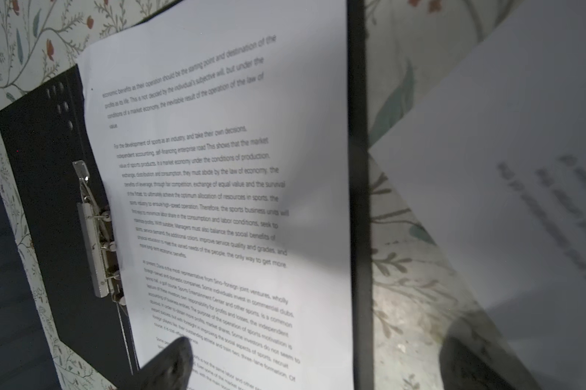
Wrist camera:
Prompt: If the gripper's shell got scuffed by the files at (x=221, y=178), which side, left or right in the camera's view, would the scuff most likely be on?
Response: left

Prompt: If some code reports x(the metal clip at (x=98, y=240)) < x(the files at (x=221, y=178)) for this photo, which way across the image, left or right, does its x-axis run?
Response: right

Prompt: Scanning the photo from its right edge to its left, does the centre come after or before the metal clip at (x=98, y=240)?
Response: before

